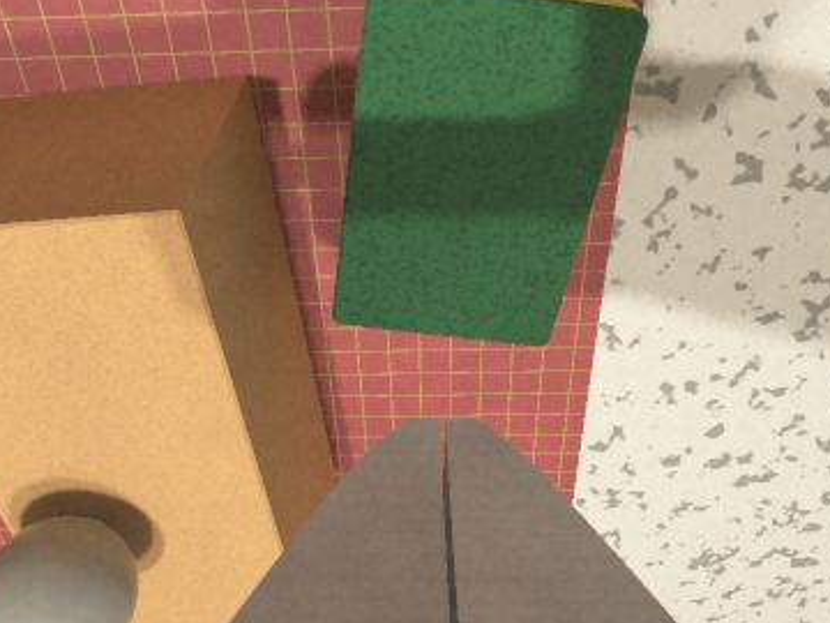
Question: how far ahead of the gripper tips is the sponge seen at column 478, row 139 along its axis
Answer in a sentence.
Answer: That'd be 8.2 cm.

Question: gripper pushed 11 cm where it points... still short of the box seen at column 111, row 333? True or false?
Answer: false

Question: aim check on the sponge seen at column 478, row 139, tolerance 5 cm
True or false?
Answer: true

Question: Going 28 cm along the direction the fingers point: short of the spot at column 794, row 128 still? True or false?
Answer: false

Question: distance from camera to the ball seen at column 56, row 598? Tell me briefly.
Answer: Estimated at 18.2 cm.

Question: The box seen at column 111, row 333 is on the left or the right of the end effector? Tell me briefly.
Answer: Left for the box seen at column 111, row 333.

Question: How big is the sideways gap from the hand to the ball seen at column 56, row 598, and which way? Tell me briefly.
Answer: Probably 9.0 cm to the left.

